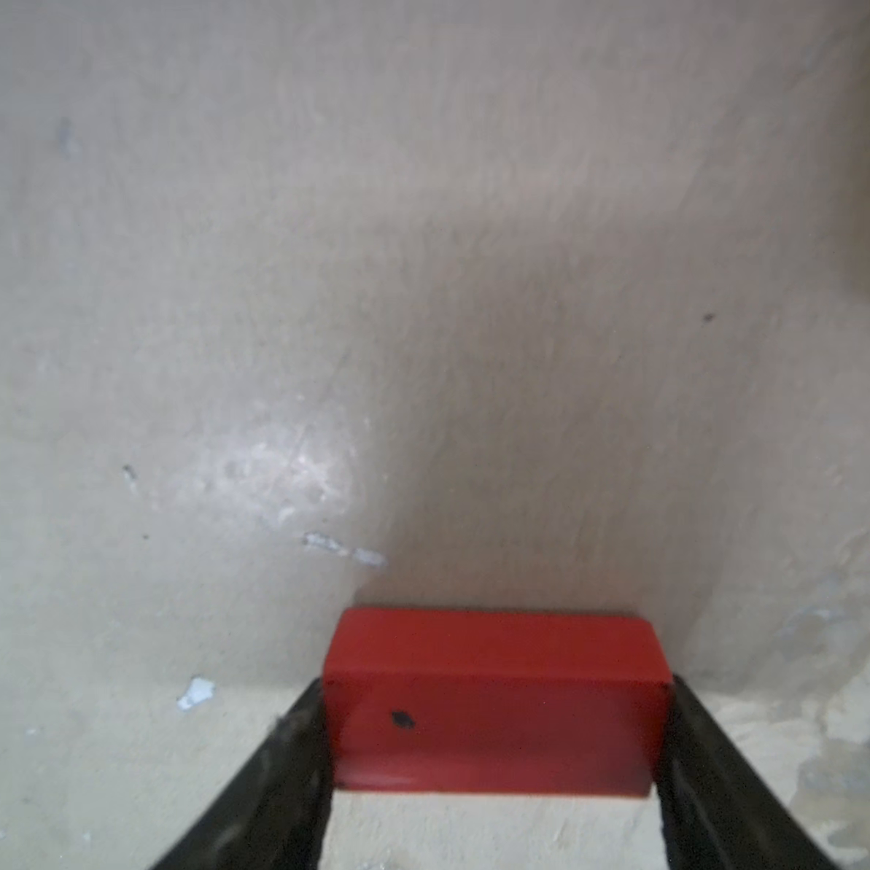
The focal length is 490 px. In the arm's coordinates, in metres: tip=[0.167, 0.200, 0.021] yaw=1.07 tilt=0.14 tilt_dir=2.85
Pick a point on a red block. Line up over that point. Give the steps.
Red block: at (496, 709)
Where the gripper would land: (489, 713)
Error right in the image ≈ 0.001 m
Error up in the image ≈ 0.009 m
Image right, in the arm's axes = (cos(yaw), sin(yaw)) = (cos(1.07), sin(1.07)) = (0.480, 0.877)
Image up, in the arm's axes = (-sin(yaw), cos(yaw)) = (-0.877, 0.480)
Move = error right × image right + error up × image up = 0.001 × (0.480, 0.877) + 0.009 × (-0.877, 0.480) = (-0.007, 0.005) m
Goal = tip + move = (0.167, 0.200) + (-0.007, 0.005) = (0.160, 0.205) m
Length of the move = √((-0.007)² + 0.005²) = 0.009 m
Already lined up (within 0.02 m)? 0.009 < 0.02, so yes
